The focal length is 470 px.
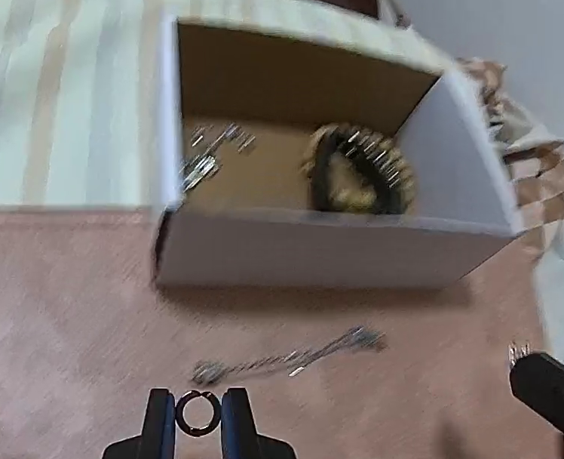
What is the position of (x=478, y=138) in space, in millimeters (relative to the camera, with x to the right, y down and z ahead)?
(117, -55, 252)

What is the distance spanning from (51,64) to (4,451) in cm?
22.6

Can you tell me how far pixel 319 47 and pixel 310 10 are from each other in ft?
0.57

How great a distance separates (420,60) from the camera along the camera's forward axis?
39.9 centimetres

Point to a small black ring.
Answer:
(195,411)

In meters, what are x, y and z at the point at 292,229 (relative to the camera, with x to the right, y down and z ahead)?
(0.004, 0.000, 0.181)

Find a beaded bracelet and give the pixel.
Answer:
[365, 172]

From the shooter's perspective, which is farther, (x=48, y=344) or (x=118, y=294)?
(x=118, y=294)

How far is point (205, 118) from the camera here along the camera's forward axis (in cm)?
27.7

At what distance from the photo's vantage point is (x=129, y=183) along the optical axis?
0.24 meters

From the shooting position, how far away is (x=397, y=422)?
0.22 meters

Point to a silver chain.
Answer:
(286, 361)

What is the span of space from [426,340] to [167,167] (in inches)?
6.96

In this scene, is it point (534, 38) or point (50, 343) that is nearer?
point (50, 343)

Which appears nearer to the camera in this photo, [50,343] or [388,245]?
[50,343]

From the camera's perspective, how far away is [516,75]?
914 mm

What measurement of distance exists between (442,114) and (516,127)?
610 millimetres

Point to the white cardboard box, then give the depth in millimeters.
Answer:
(312, 256), 207 millimeters

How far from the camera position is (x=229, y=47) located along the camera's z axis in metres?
0.24

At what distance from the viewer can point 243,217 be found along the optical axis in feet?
0.55

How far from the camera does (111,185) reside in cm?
23.3
